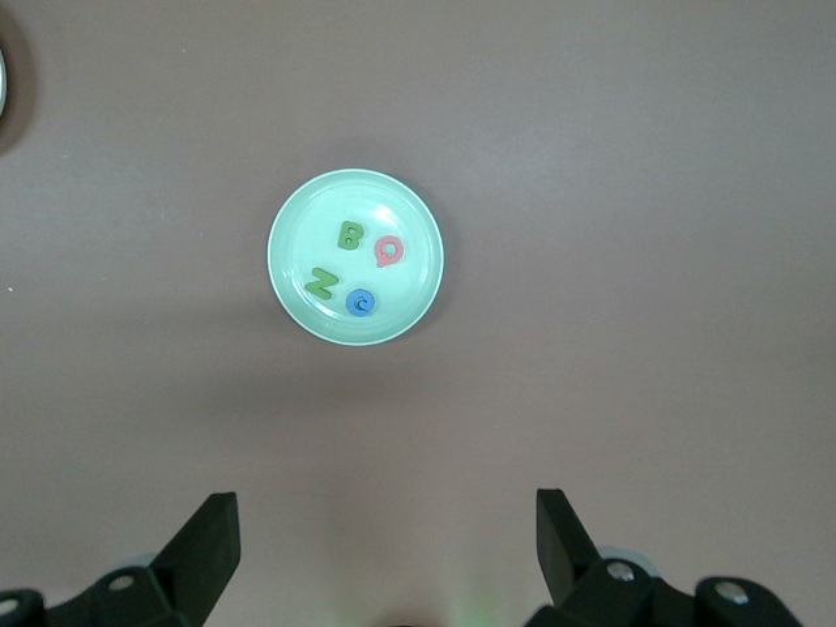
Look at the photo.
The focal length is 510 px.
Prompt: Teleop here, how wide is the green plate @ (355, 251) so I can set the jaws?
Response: approx. 0.196m

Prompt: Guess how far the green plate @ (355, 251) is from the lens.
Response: approx. 0.589m

